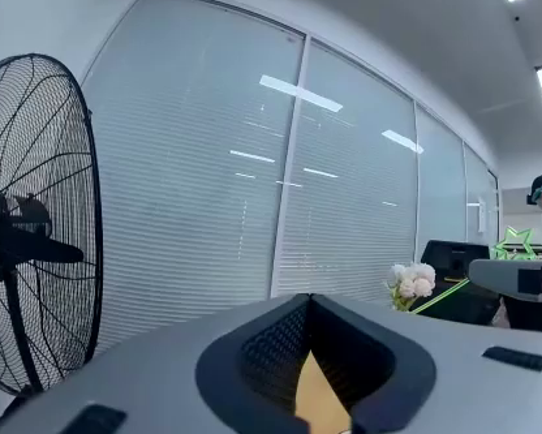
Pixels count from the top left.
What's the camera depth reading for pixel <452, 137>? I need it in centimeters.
152 cm
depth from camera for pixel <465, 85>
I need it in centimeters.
150 cm
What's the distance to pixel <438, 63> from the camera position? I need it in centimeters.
142 cm
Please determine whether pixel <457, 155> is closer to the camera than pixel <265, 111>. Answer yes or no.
no
